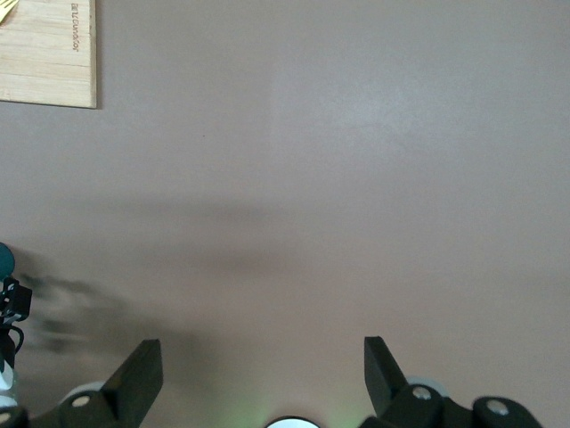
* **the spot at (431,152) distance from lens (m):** 0.56
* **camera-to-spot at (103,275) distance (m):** 0.63
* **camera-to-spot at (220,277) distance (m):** 0.62
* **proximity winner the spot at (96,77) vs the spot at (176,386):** spot at (96,77)
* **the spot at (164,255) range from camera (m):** 0.62
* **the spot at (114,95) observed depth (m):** 0.57
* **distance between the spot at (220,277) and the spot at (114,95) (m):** 0.36
